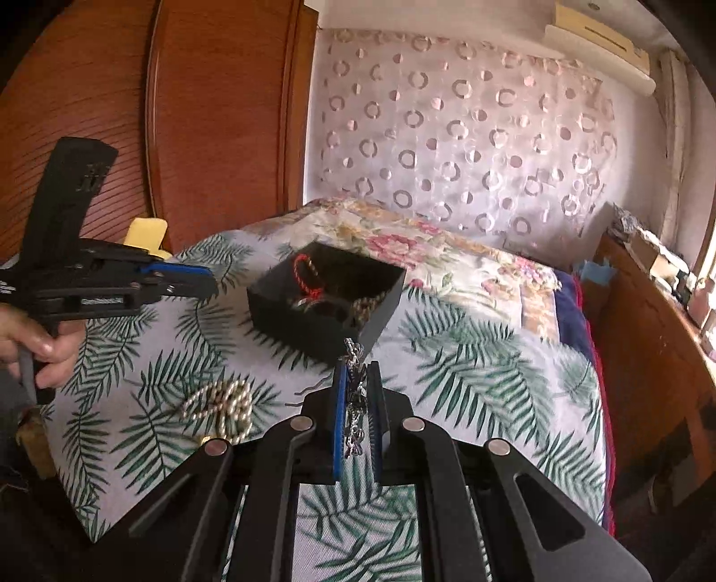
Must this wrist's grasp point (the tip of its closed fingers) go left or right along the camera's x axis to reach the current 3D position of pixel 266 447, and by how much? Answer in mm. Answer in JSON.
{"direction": "left", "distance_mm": 26}

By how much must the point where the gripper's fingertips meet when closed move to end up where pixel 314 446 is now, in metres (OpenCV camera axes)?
(-0.014, 0.006, -0.056)

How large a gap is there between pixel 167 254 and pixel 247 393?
0.633 metres

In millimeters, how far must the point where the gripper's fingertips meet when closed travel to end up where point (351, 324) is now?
153

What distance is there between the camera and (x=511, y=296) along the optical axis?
3.062 ft

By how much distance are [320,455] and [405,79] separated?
221.4cm

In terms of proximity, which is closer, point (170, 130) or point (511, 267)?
point (170, 130)

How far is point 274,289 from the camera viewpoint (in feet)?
0.985

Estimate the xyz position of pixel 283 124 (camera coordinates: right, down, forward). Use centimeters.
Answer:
(-36.0, -86.6, 111.1)

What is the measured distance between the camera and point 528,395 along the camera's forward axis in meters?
0.240

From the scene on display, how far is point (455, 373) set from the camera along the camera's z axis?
26.6 centimetres

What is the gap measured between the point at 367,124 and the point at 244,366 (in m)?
2.123

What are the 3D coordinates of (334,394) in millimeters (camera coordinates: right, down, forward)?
(-8, 33, 96)

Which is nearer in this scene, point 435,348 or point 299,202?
point 435,348

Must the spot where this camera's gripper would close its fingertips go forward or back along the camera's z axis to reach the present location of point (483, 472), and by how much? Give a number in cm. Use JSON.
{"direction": "back", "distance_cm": 6.8}

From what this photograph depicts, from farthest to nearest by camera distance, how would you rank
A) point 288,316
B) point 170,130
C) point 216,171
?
point 216,171 → point 170,130 → point 288,316

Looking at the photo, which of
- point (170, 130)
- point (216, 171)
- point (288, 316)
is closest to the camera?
point (288, 316)

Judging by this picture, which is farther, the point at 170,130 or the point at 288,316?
the point at 170,130

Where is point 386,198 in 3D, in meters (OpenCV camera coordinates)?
(0.236, -0.826, 2.081)

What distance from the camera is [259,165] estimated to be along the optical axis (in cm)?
112.2

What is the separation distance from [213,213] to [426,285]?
89.2 centimetres

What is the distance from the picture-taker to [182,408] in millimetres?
202

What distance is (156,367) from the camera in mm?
231

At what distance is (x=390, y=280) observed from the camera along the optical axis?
12.62 inches

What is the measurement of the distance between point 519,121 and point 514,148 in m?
0.209

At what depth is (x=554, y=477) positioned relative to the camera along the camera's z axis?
16.2cm

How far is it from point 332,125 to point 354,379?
233.2cm
